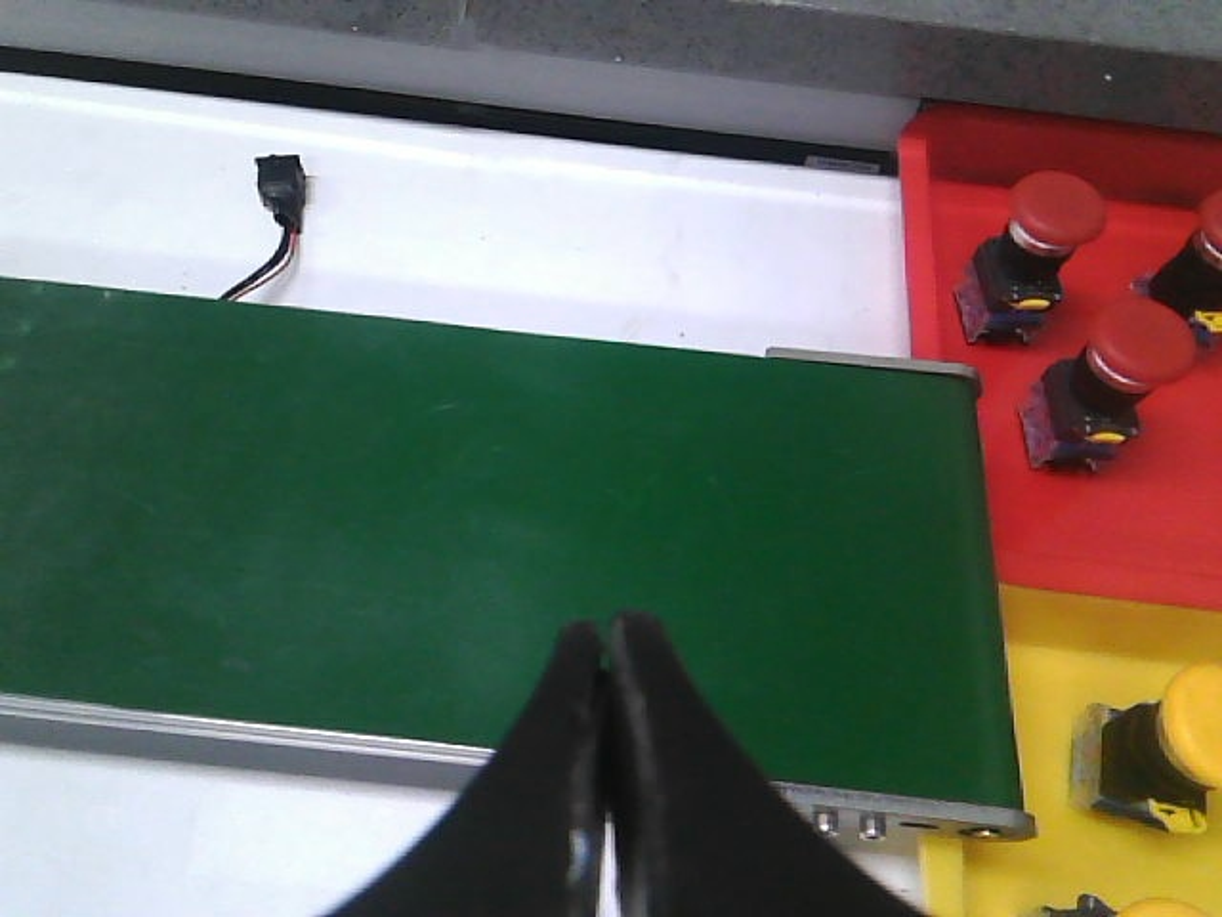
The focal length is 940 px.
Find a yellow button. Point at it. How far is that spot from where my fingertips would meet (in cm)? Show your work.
Where the fingertips would meet: pixel (629, 695), depth ≈ 11.7 cm
Yellow button: pixel (1190, 717), depth ≈ 27.7 cm
Ahead = object depth - fingertip depth = 27.7 - 11.7 = 16.0 cm
Right of the fingertips ≈ 16.8 cm
Down from the fingertips ≈ 5.0 cm
Total distance = √(ahead² + right² + down²) = √(16.0² + 16.8² + 5.0²) = 23.7 cm
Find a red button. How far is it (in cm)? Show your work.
Location: (1054, 205)
Edge pixels: (1013, 203), (1104, 214)
Apparent size = √((1104 - 1013)² + (214 - 203)²) = 92 px
True size ≈ 3.5 cm
Distance from the camera = focal length · true size / apparent size = 940 · 3.5 / 92 = 35.8 cm
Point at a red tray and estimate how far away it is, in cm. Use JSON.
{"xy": [1131, 530], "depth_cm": 38.6}
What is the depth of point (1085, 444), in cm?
37.3
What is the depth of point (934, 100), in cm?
44.0
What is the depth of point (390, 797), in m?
0.326
